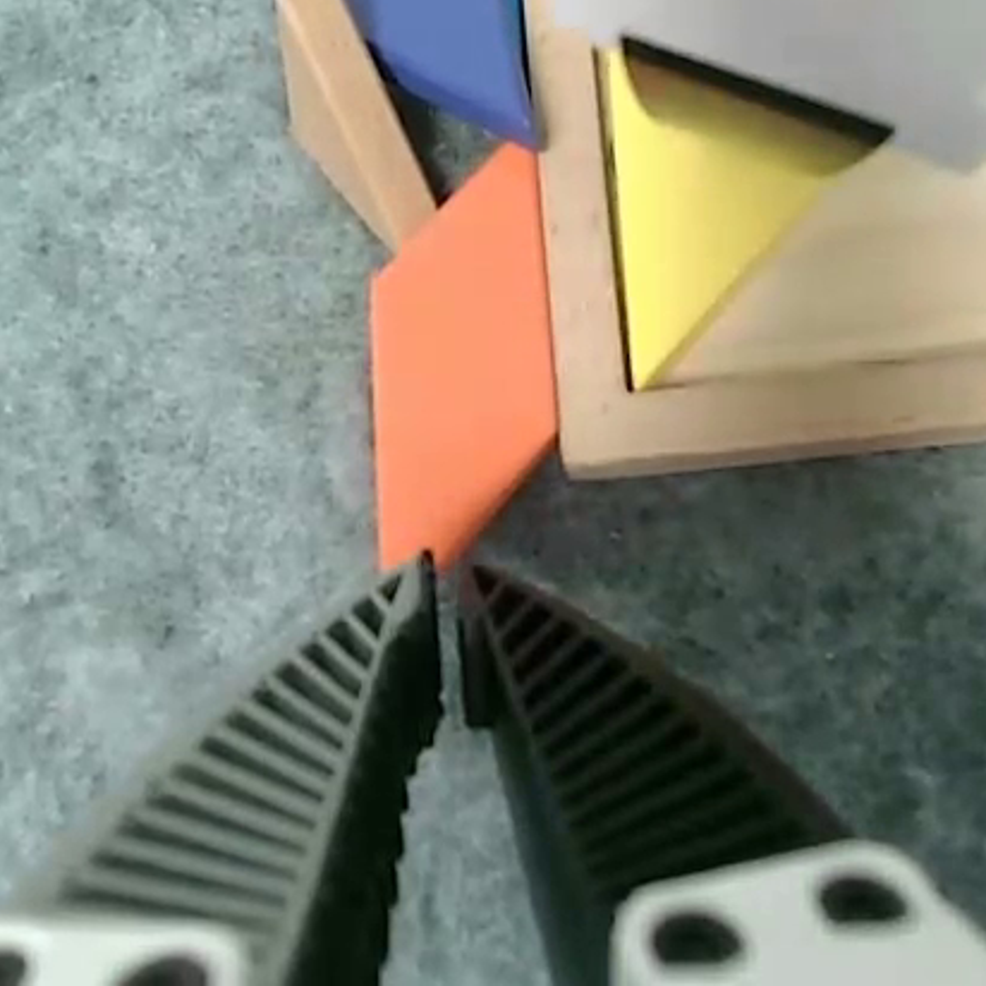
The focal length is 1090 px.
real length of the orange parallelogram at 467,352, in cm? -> Approx. 4.7 cm
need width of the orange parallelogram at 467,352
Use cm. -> Approx. 2.3 cm
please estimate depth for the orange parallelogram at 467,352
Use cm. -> Approx. 13.9 cm
